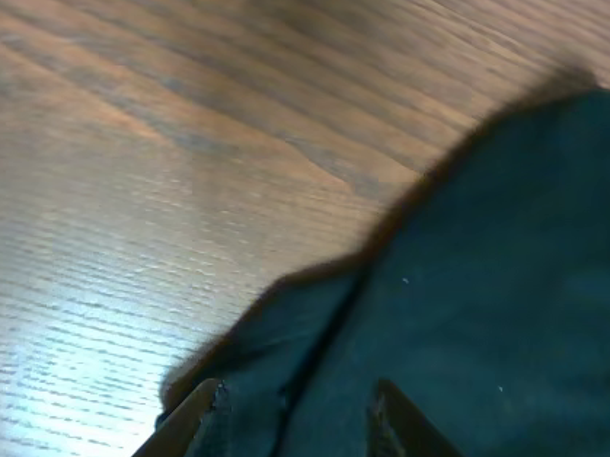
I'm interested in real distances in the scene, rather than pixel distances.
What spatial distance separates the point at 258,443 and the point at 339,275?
0.281 feet

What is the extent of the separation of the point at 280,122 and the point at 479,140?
0.102m

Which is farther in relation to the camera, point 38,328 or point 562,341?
point 562,341

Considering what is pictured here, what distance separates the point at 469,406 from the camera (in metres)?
0.237

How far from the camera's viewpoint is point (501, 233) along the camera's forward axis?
0.234 meters

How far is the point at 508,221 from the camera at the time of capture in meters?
0.235

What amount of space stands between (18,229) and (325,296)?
13.5cm

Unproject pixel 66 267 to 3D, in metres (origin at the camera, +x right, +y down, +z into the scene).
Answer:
(-0.102, 0.016, 0.197)

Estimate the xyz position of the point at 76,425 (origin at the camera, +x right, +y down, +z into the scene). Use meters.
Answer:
(-0.101, 0.087, 0.203)

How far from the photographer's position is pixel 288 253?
22.0cm

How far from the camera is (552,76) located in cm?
24.6

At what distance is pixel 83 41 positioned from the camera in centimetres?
19.2

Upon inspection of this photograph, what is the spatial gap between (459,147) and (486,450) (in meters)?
0.153

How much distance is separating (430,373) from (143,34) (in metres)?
0.203

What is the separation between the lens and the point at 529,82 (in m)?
0.243

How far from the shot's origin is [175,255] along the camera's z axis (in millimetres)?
208

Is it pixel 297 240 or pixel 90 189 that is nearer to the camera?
pixel 90 189

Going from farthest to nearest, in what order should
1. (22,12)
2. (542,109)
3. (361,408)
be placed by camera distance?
1. (542,109)
2. (361,408)
3. (22,12)

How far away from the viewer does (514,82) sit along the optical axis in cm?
24.1

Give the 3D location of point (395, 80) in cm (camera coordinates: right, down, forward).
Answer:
(4.2, -7.0, 22.6)

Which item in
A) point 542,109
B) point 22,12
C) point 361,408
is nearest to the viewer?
point 22,12

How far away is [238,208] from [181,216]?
0.99 inches
